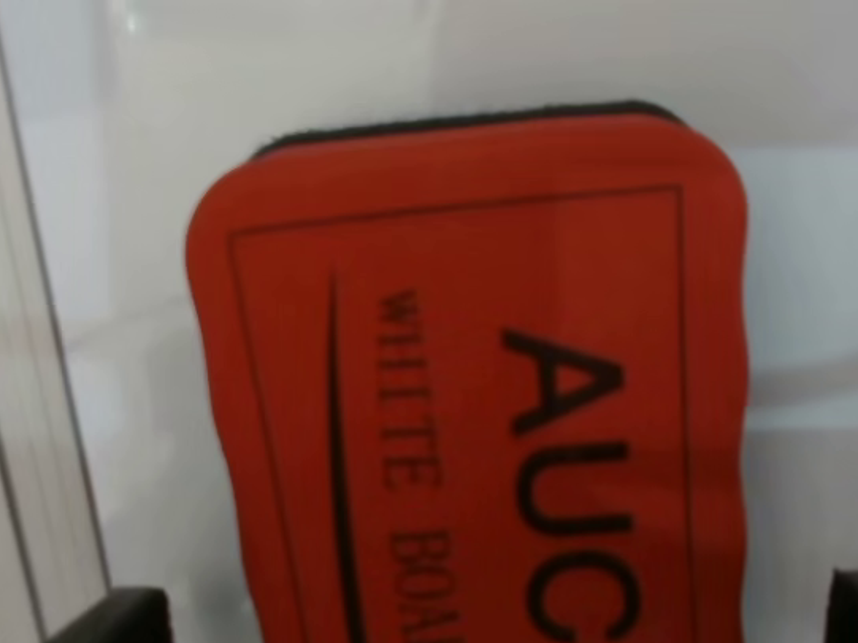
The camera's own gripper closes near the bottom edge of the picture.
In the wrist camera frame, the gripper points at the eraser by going up.
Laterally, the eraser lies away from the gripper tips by 3 mm left.
